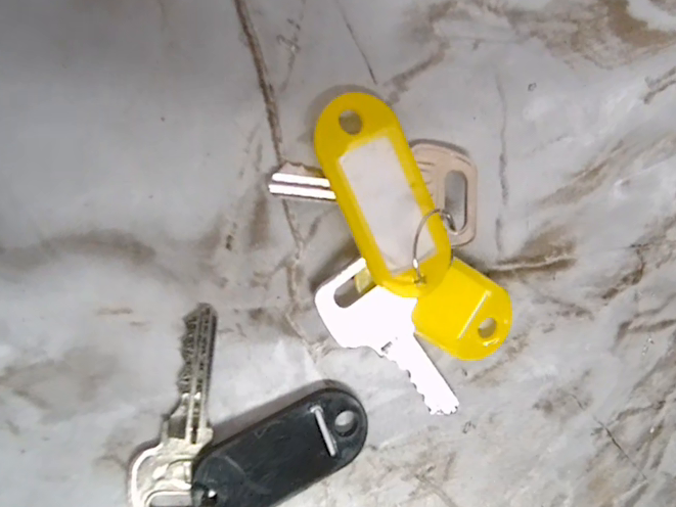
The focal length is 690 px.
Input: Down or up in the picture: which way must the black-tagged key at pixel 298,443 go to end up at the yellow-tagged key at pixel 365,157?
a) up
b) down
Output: a
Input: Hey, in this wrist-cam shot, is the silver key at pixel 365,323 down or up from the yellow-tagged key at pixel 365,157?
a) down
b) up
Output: a
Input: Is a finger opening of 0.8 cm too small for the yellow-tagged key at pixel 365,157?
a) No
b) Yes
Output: b
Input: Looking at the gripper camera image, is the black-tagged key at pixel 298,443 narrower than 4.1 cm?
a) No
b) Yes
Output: b
